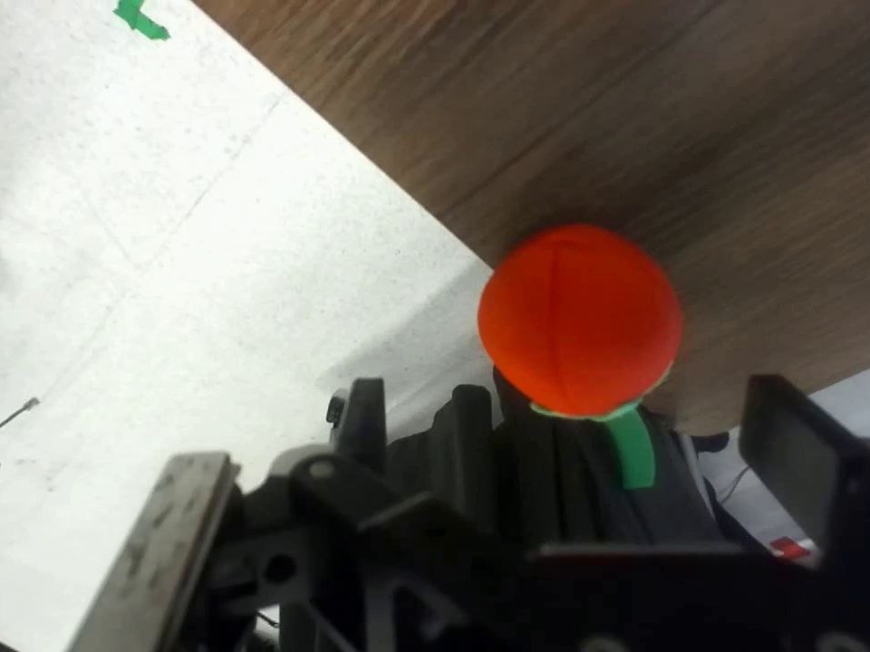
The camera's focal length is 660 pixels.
From the camera's point of view, which is nearer: the red-orange ball at pixel <580, 315> or the green strip at pixel <137, 25>? Reply in plain English.

Of the green strip at pixel <137, 25> and the red-orange ball at pixel <580, 315>, the one nearer the lens is the red-orange ball.

In the real world, how wide is the red-orange ball at pixel <580, 315> in cm? Reply in plain English.

The red-orange ball at pixel <580, 315> is roughly 5.1 centimetres across.

